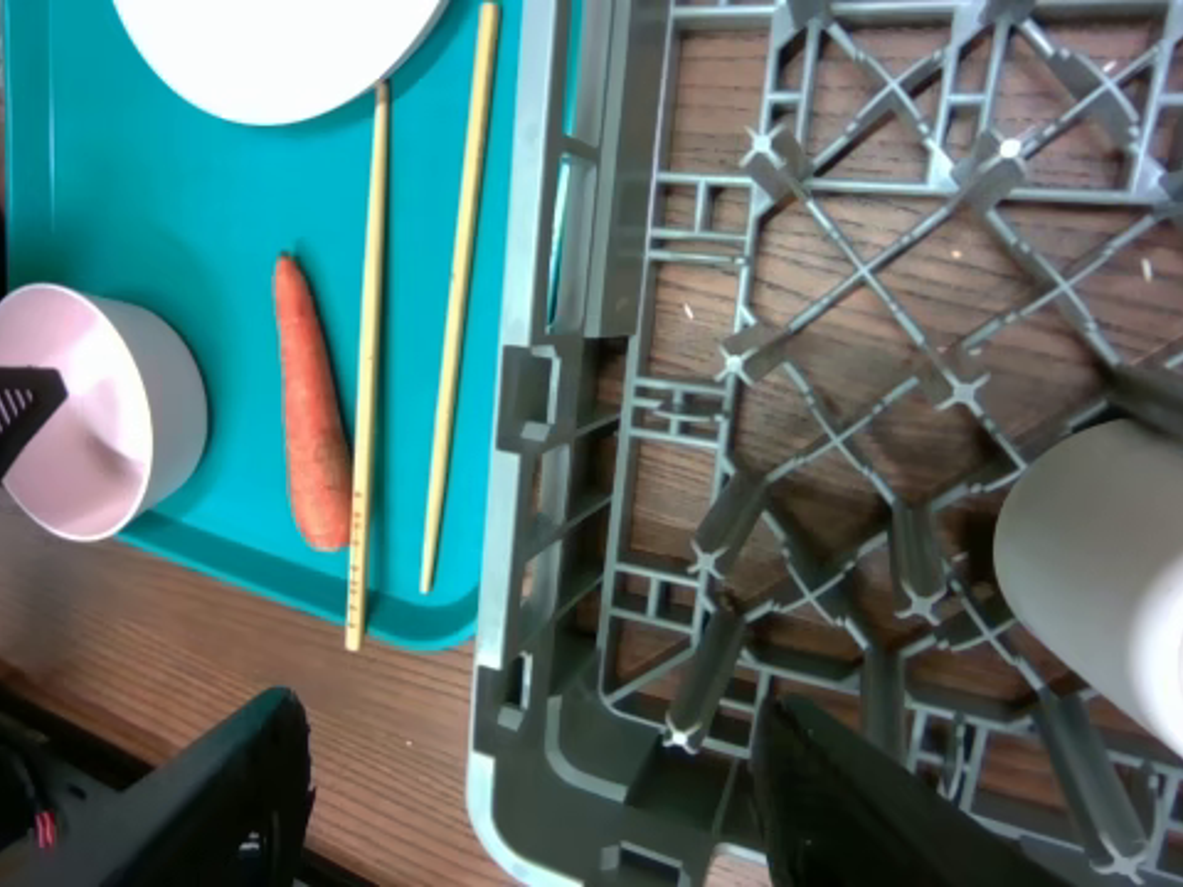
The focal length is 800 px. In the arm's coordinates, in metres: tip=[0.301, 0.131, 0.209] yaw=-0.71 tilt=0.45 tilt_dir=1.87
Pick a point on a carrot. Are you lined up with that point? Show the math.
Carrot: at (316, 432)
Going straight down, the gripper lands at: (753, 433)
Error right in the picture ≈ -0.179 m
Error up in the picture ≈ -0.011 m
Picture right, in the arm's axes = (cos(yaw), sin(yaw)) = (cos(-0.71), sin(-0.71)) = (0.758, -0.652)
Picture up, in the arm's axes = (-sin(yaw), cos(yaw)) = (0.652, 0.758)
Move = error right × picture right + error up × picture up = -0.179 × (0.758, -0.652) + (-0.011) × (0.652, 0.758) = (-0.143, 0.108) m
New position = tip + move = (0.301, 0.131) + (-0.143, 0.108) = (0.158, 0.239) m
Distance to move = √((-0.143)² + 0.108²) = 0.179 m
Lined up (within 0.02 m)? 0.179 ≥ 0.02, so no
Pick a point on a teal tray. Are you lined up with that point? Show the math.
Teal tray: at (161, 195)
Going straight down, the gripper lands at: (753, 433)
Error right in the picture ≈ -0.281 m
Error up in the picture ≈ 0.092 m
Picture right, in the arm's axes = (cos(yaw), sin(yaw)) = (cos(-0.71), sin(-0.71)) = (0.758, -0.652)
Picture up, in the arm's axes = (-sin(yaw), cos(yaw)) = (0.652, 0.758)
Move = error right × picture right + error up × picture up = -0.281 × (0.758, -0.652) + 0.092 × (0.652, 0.758) = (-0.153, 0.253) m
New position = tip + move = (0.301, 0.131) + (-0.153, 0.253) = (0.148, 0.384) m
Distance to move = √((-0.153)² + 0.253²) = 0.296 m
Lined up (within 0.02 m)? 0.296 ≥ 0.02, so no
